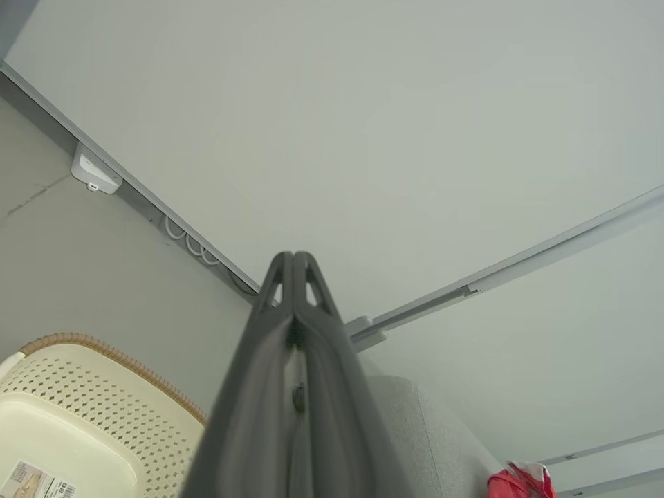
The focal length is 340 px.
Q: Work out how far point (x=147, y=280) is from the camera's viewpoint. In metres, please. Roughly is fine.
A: 0.65
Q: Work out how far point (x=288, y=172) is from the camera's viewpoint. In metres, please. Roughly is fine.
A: 0.65
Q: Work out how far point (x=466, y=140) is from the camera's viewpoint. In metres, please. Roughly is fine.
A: 0.63
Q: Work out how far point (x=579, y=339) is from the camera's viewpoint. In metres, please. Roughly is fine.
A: 1.00
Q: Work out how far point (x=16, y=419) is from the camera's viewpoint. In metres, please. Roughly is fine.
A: 0.37
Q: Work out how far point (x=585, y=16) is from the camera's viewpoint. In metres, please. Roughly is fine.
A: 0.52
